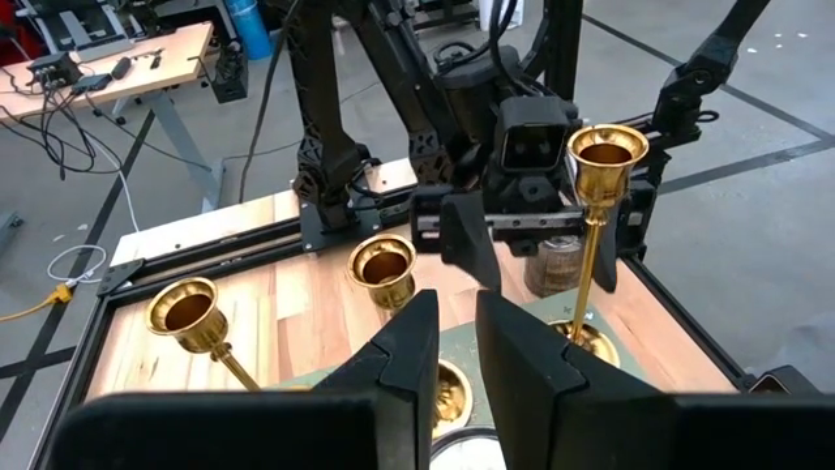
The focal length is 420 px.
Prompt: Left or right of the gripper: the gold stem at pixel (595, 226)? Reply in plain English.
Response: The gold stem at pixel (595, 226)? right.

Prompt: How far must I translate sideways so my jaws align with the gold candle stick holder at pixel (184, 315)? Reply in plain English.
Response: It comes to 12.4 cm left.

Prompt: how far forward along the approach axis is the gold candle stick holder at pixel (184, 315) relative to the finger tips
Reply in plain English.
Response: Still 7.9 cm.

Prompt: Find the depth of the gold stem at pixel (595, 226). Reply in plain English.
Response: It's about 21.4 cm away.

